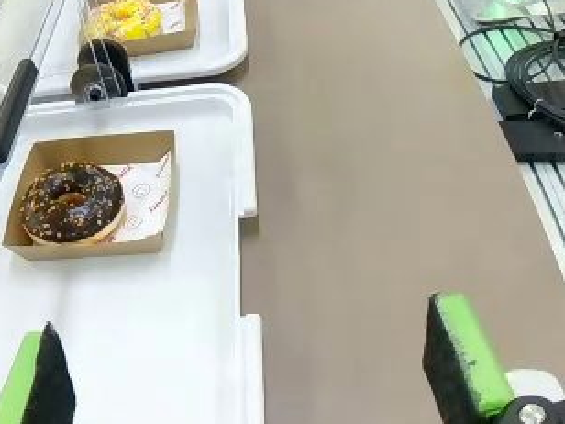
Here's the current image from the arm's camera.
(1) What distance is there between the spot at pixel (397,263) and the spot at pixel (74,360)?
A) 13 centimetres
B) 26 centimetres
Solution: B
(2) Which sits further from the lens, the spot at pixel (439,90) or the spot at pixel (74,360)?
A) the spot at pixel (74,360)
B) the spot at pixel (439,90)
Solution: B
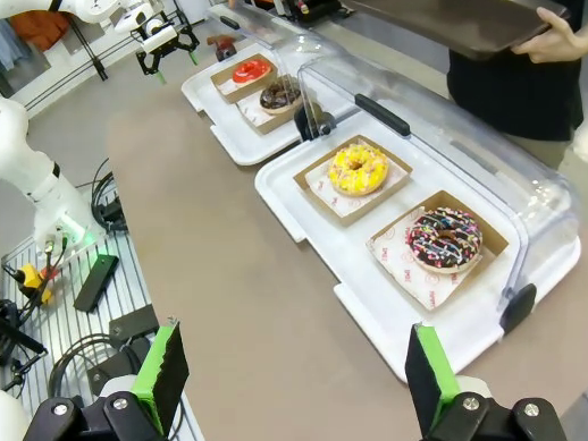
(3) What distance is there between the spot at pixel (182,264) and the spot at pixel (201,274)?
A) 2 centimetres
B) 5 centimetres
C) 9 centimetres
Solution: B
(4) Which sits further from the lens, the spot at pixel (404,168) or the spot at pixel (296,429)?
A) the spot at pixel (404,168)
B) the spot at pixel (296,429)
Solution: A
